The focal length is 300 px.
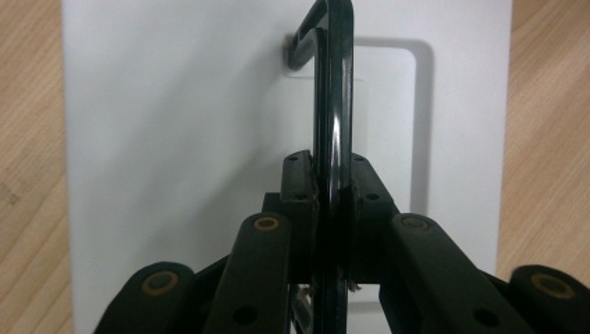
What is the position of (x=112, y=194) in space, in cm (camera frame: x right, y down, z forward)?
(-8.6, 1.3, 14.1)

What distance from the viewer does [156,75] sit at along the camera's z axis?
13.9 cm

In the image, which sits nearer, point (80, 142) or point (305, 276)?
point (305, 276)

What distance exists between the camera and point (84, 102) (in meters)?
0.138

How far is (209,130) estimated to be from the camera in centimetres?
14.2

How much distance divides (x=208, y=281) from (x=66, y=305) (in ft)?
0.422

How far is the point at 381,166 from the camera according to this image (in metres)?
0.147

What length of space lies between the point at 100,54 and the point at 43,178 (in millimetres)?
63

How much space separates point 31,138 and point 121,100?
0.147 feet

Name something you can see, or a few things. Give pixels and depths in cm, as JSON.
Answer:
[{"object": "white lid", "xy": [173, 139], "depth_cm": 14.1}]

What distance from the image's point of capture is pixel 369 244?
7.7 centimetres

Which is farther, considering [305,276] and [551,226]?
[551,226]

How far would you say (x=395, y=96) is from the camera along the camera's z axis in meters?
0.145

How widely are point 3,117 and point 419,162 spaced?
195mm

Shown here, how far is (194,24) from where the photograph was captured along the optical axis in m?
0.139

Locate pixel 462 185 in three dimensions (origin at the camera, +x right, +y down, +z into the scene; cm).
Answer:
(8.2, 0.9, 14.8)

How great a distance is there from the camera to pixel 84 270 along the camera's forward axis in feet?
0.470

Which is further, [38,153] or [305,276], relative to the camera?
[38,153]
